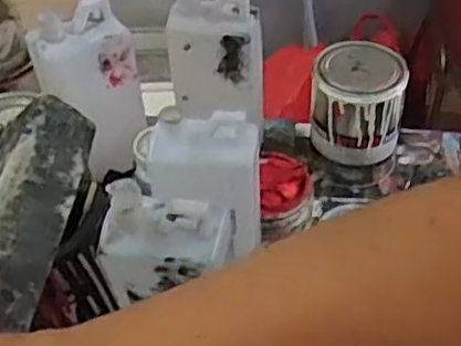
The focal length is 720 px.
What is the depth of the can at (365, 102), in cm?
85.0
